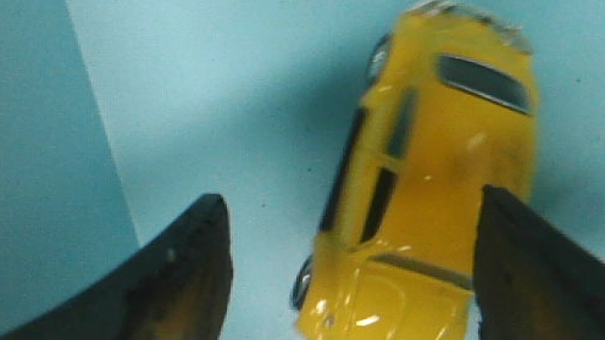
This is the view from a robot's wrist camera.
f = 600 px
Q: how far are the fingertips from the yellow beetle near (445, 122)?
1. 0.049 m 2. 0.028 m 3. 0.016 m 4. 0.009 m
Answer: 1
